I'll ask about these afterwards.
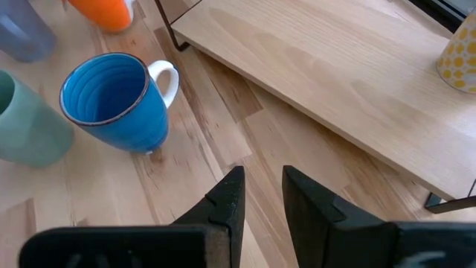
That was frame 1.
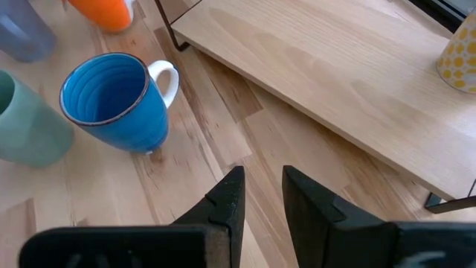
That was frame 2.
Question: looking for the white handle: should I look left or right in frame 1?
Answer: Left

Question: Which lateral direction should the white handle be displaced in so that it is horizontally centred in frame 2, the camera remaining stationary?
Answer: Right

